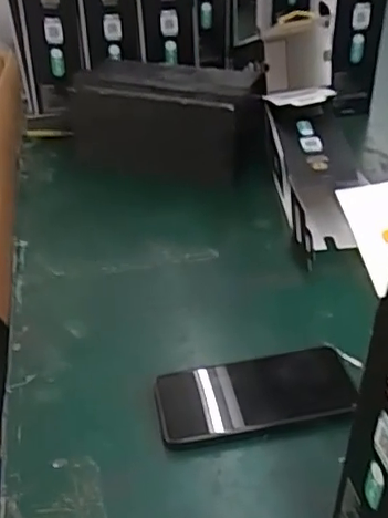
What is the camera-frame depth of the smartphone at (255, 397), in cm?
53.0
